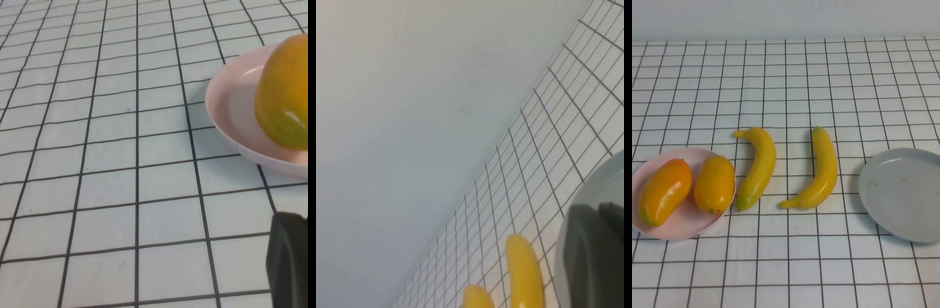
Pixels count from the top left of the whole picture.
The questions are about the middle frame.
Q: How far away from the viewer does the point at (364, 187) sit in inches? Number only.
A: 33.9
Q: Determine whether the point at (515, 268) is positioned farther from the camera than the point at (463, 234).
A: no
Q: Depth to the point at (553, 251), please. [inches] Number only.
A: 19.1
Q: how much deeper in the frame is the point at (497, 203) than the point at (506, 242)
[inches] Number only.
A: 5.9
Q: At what distance from the camera does the point at (493, 201) appear in inches? Number only.
A: 28.5
Q: Report the point-to-point distance between the point at (493, 201) and the point at (364, 187). [inches] Number only.
A: 12.3
Q: Could you tell me how far apart the point at (553, 251) and the point at (506, 242) really are in inches? Number only.
A: 3.4
